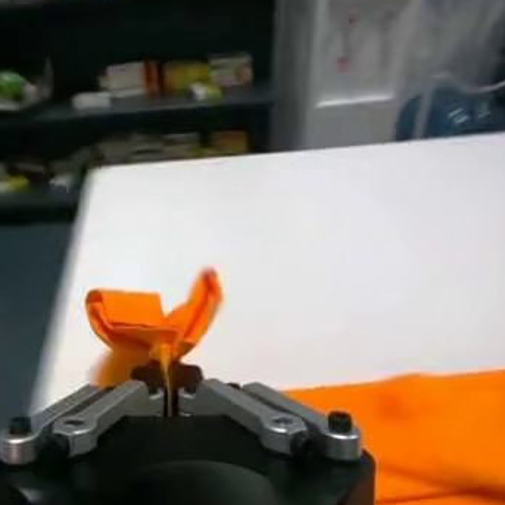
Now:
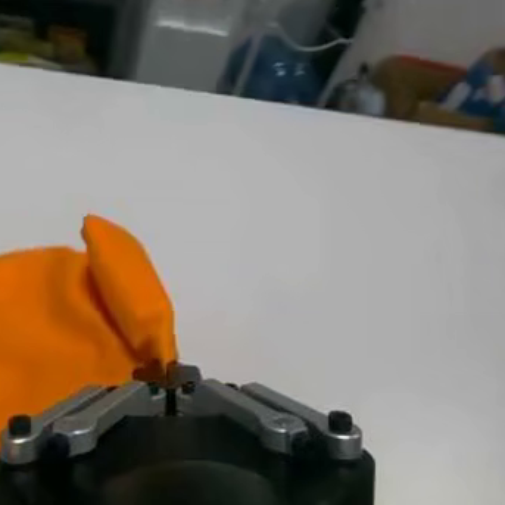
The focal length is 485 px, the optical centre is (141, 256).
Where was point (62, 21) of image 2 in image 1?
[223, 127]
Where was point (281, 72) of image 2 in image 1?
[462, 119]
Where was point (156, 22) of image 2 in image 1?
[317, 105]
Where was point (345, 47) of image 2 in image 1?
out of view
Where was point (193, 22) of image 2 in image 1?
[354, 95]
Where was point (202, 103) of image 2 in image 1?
[424, 151]
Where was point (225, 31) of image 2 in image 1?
[391, 95]
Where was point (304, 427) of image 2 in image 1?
on the gripper
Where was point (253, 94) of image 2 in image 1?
hidden
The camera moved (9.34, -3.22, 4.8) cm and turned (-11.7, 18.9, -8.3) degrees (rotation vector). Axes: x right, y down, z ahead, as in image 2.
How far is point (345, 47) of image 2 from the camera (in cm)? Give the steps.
In image 1: out of view, so can't triangulate
Estimated depth ≈ 167.8 cm
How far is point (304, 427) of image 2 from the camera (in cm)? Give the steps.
In image 1: it moves with the camera, so can't triangulate
Estimated depth ≈ 16.7 cm
